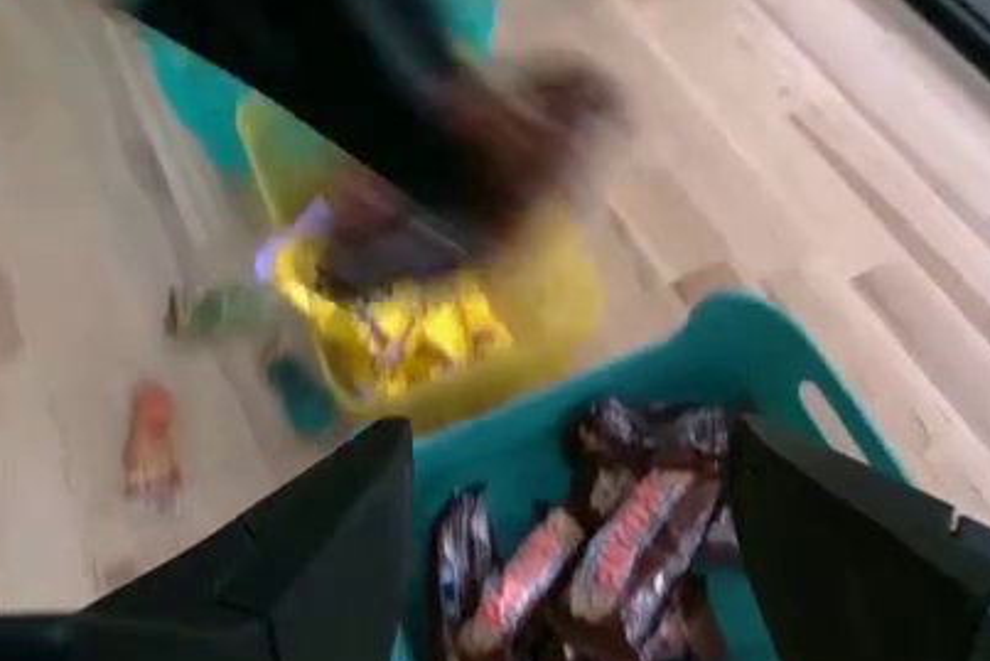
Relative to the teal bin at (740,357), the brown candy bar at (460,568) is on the left in the image.
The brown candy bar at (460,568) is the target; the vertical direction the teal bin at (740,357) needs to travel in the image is down.
